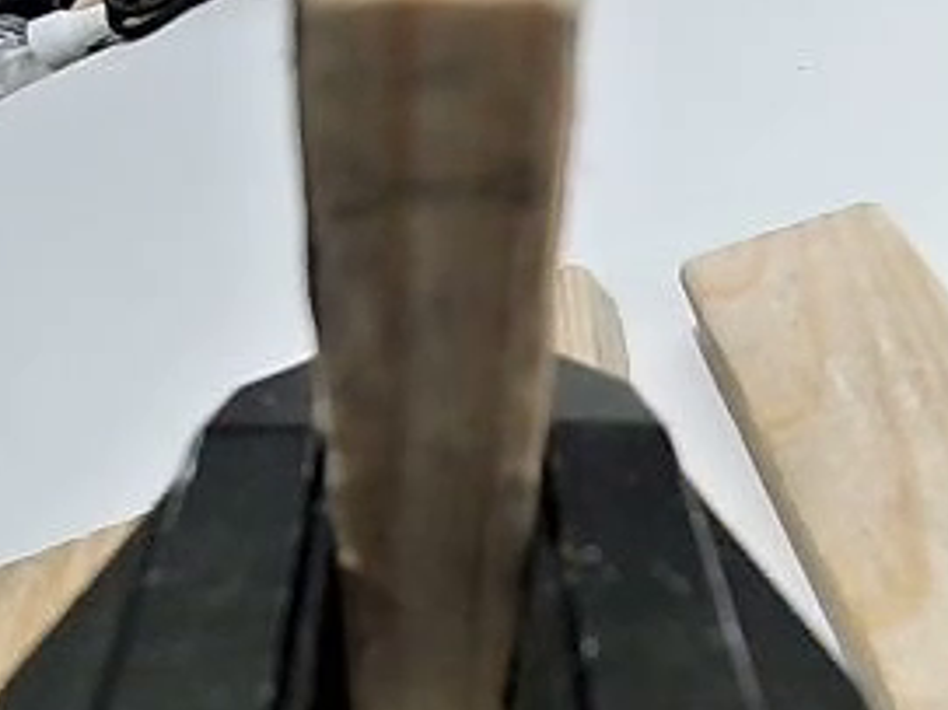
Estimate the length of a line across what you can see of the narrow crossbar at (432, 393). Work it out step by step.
Actual span ≈ 1.4 cm
Edge pixels: (316, 393), (550, 393)
Span in pixels = 550 - 316 = 234 px
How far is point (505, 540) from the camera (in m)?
0.067
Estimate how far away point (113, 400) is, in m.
0.288
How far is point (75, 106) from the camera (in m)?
0.447
